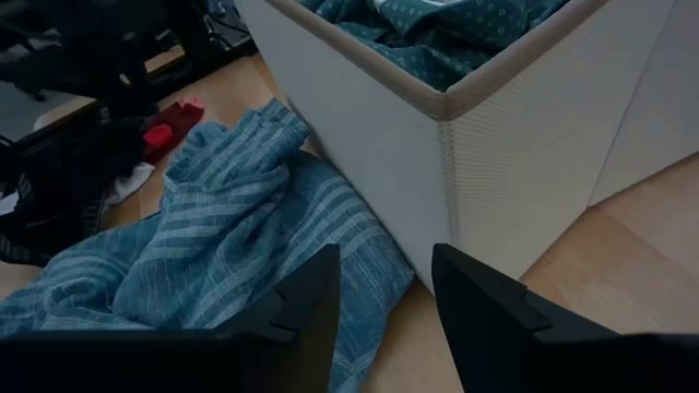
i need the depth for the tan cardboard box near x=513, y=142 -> 5.2 inches
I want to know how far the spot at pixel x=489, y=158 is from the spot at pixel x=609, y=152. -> 5.9 inches
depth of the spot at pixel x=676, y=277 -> 9.4 inches
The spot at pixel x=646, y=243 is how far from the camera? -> 10.1 inches
